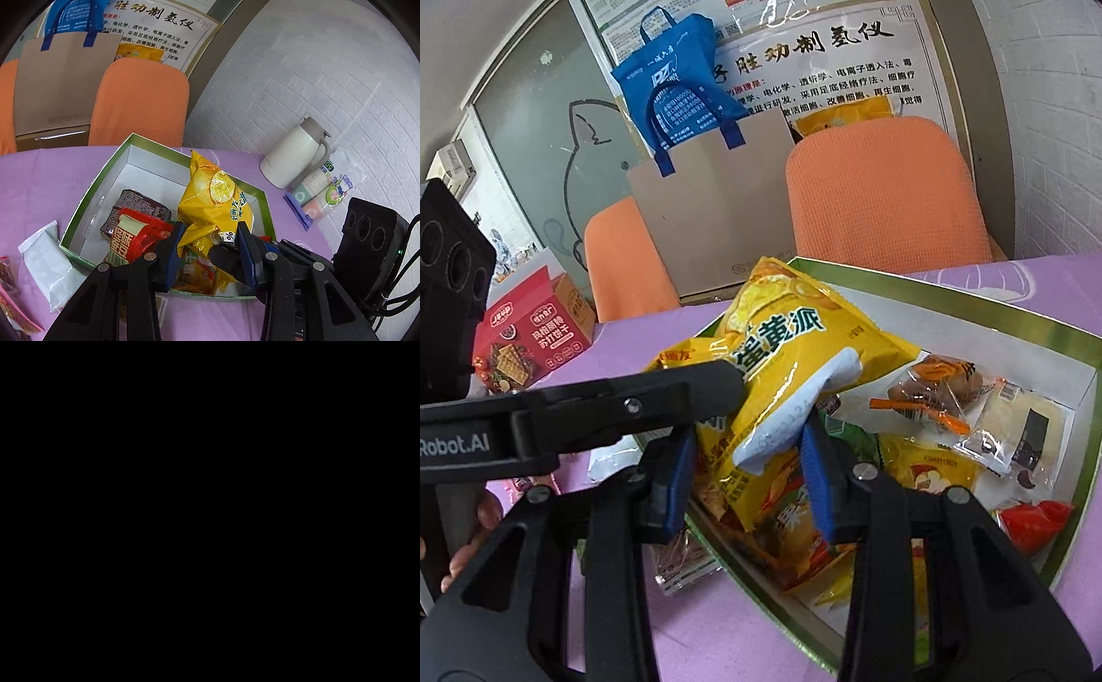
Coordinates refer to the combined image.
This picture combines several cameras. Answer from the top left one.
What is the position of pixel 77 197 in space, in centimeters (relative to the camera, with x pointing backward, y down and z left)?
(-18.1, 2.0, 20.0)

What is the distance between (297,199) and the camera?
1.540 ft

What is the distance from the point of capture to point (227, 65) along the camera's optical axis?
727mm

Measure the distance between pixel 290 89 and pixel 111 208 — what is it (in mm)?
696

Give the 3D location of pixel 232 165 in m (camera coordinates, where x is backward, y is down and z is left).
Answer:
(-0.461, -0.054, -0.063)

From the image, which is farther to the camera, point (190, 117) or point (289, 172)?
point (190, 117)

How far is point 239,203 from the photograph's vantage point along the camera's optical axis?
0.13m

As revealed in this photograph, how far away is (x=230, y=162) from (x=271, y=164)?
0.14 meters

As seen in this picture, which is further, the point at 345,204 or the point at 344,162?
the point at 345,204

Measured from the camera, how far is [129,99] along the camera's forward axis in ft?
1.39

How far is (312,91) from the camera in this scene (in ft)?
1.45

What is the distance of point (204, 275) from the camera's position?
182 millimetres

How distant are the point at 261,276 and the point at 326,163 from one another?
485 mm

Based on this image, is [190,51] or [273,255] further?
[190,51]

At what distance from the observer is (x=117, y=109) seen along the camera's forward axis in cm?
41.6

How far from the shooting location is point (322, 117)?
0.44 metres

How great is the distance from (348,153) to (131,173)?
0.60 meters
